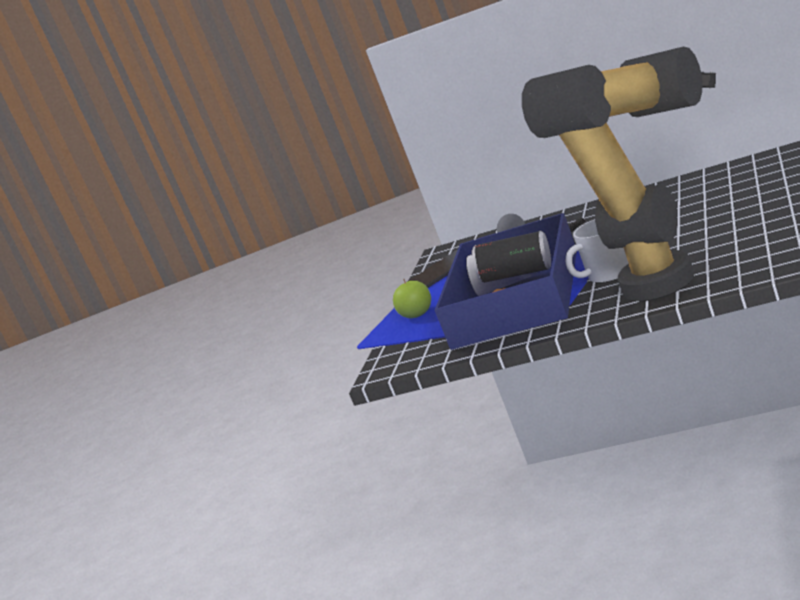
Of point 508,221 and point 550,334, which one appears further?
point 508,221

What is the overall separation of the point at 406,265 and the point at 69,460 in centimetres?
145.9

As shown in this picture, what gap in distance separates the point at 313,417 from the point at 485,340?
1.77 meters

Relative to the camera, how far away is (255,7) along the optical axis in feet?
17.71

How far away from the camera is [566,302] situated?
6.348ft

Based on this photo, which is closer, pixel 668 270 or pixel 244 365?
pixel 668 270

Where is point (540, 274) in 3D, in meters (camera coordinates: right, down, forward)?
(0.248, -0.045, 2.123)

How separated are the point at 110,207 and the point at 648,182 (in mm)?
3642

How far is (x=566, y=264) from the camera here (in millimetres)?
1981

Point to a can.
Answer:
(511, 257)

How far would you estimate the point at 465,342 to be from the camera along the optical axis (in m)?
1.96

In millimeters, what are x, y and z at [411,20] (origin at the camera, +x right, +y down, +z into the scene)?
(52, -1267, 5455)

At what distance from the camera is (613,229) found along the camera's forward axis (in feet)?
6.04

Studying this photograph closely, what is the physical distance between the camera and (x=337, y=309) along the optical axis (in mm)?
4505

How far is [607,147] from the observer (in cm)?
174.7

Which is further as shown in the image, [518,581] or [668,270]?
[518,581]

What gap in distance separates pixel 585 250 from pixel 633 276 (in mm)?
129

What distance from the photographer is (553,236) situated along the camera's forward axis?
2.17 m
